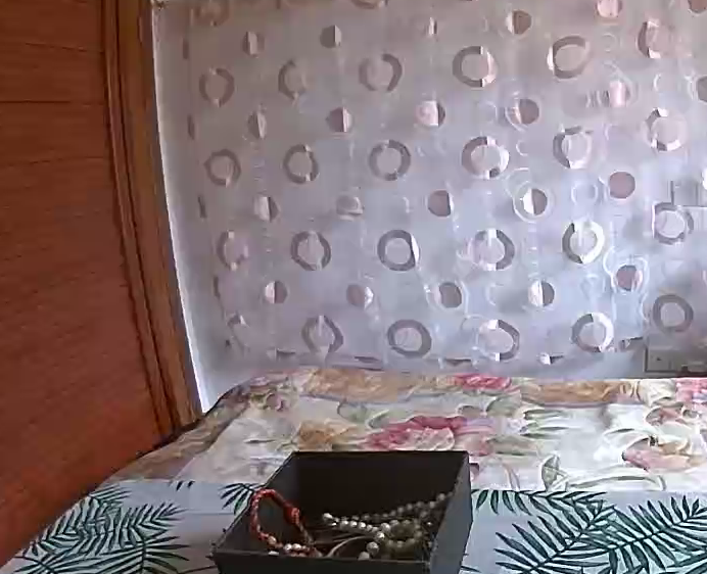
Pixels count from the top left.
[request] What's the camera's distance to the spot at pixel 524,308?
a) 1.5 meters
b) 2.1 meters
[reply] b
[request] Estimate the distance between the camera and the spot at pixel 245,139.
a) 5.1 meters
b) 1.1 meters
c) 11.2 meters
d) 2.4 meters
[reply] d
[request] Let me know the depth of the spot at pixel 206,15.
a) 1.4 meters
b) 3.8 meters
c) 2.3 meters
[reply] c
